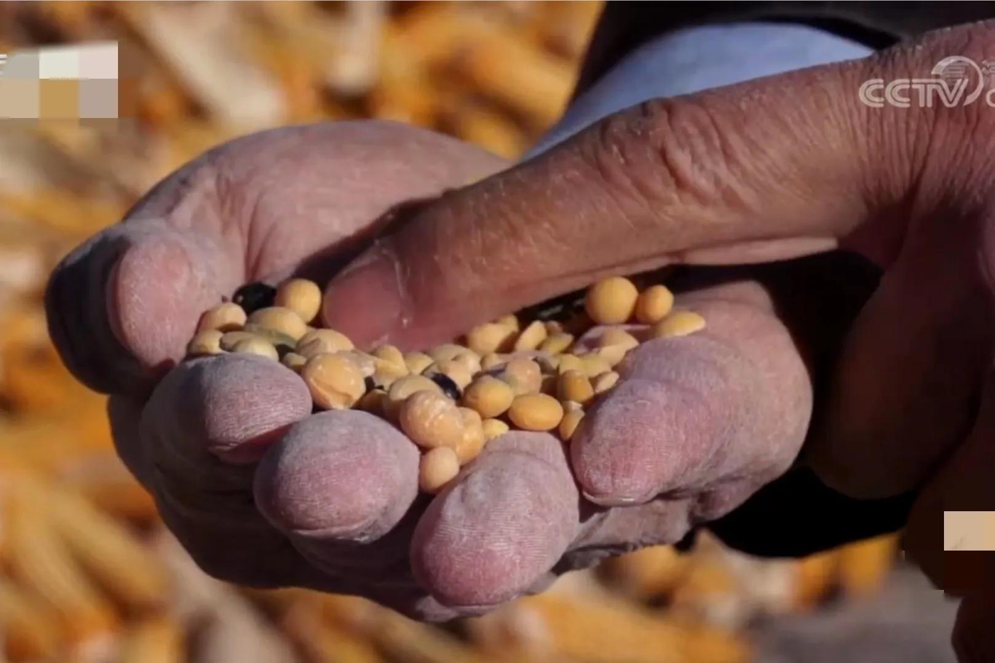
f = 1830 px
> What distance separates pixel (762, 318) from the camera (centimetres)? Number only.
27.1
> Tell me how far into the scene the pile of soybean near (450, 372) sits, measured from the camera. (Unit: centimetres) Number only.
25.3
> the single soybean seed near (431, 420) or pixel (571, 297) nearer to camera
single soybean seed near (431, 420)
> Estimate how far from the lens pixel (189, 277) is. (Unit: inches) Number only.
10.0
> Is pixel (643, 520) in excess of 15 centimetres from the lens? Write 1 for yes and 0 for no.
1
